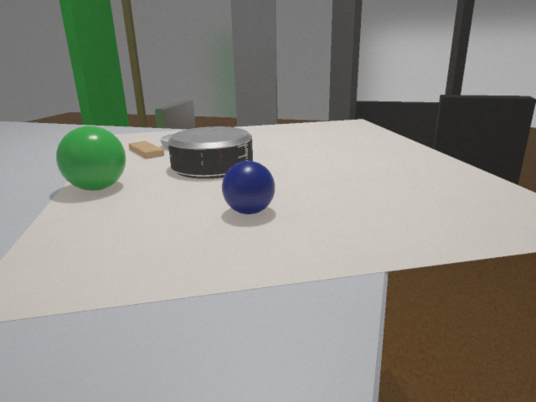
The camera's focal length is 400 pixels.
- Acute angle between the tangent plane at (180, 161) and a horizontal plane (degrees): 90
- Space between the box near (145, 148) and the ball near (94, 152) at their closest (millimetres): 72
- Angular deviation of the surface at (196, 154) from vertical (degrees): 0
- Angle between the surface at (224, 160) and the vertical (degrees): 0
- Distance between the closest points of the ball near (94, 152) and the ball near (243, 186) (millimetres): 106
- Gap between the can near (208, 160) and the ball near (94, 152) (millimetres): 43
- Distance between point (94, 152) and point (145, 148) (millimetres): 139
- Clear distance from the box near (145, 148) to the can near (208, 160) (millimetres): 37
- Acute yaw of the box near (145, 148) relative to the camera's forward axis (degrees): 36
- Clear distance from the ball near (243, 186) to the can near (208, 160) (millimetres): 67
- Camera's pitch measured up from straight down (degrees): 68
